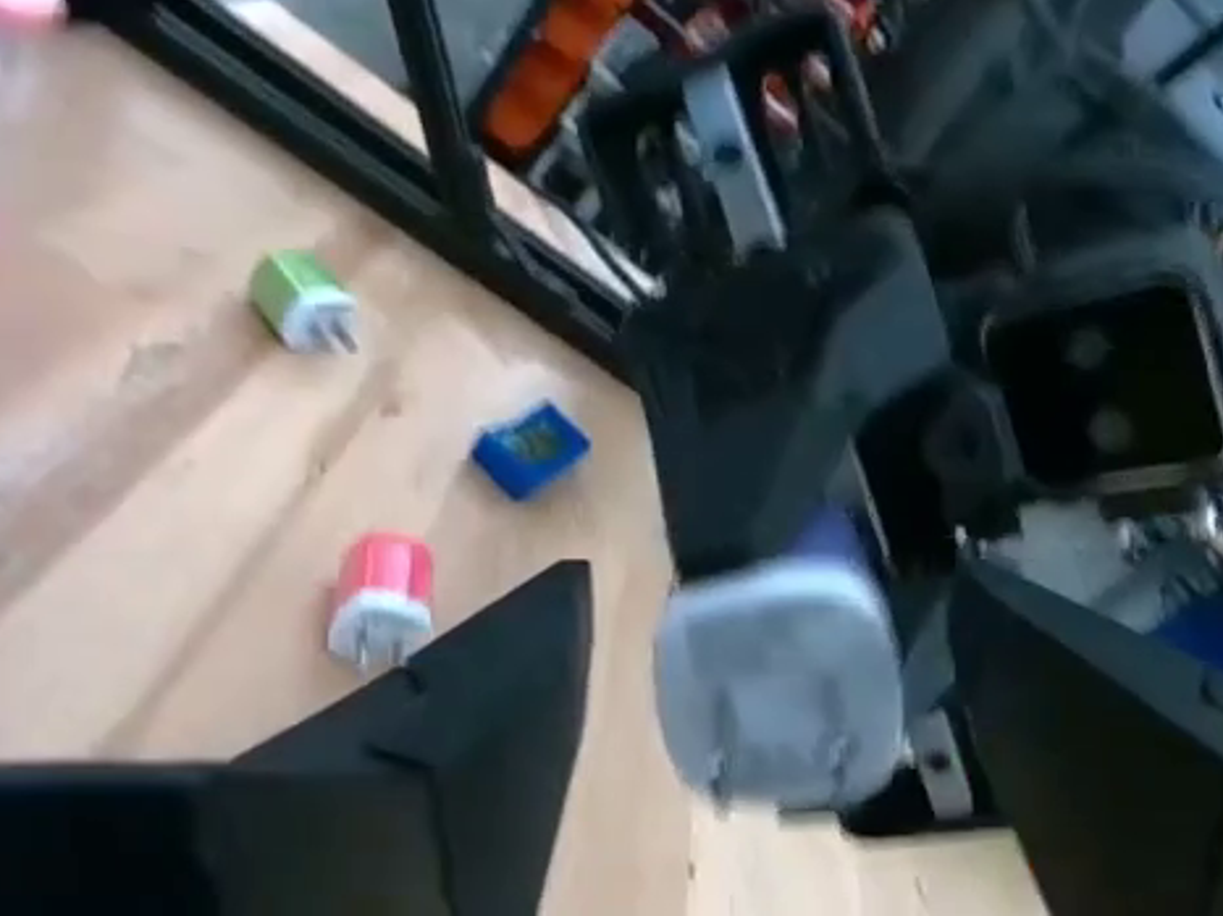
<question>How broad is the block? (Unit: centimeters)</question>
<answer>3.0</answer>
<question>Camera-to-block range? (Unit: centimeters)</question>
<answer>10.5</answer>
